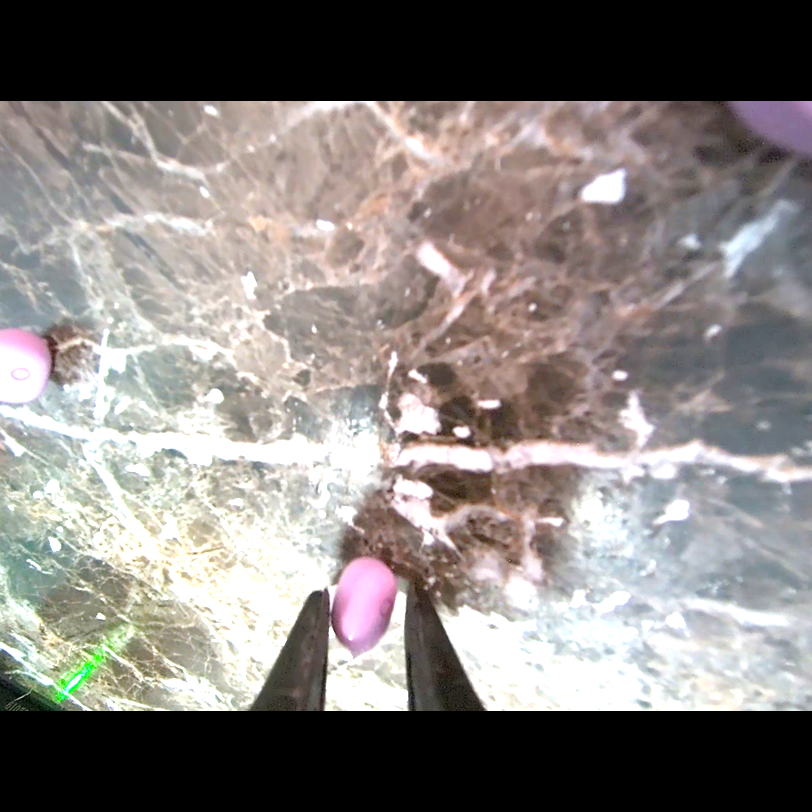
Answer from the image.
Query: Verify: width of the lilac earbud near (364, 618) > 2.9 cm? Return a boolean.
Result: False
